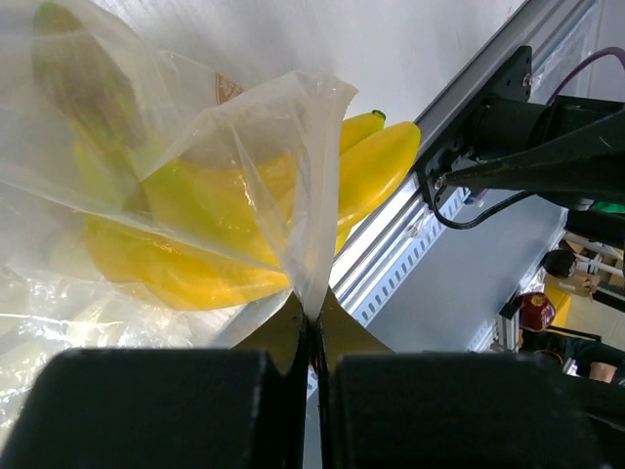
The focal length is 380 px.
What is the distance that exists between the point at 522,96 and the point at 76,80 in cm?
43.7

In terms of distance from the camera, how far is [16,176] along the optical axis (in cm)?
16.5

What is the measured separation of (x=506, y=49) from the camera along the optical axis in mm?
385

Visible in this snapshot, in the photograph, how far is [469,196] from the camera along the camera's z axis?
453 millimetres

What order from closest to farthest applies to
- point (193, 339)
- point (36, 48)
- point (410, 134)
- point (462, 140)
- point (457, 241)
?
point (36, 48) → point (410, 134) → point (193, 339) → point (462, 140) → point (457, 241)

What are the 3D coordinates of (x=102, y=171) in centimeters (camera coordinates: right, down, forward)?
(-10.1, -2.9, 17.9)

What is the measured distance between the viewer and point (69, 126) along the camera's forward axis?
6.62 inches

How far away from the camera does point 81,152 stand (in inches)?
6.85

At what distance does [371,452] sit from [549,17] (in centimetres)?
53.5

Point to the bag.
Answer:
[294,187]

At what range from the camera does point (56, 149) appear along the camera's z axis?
17.0 centimetres

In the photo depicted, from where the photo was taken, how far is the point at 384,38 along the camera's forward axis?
26.8 centimetres

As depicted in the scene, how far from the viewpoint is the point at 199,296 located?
0.680ft

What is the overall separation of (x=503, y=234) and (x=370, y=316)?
0.308 metres

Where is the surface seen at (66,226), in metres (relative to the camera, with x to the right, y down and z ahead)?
(-0.120, -0.003, 0.183)

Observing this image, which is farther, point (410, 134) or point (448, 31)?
point (448, 31)

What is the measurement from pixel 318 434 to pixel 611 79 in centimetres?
72.9
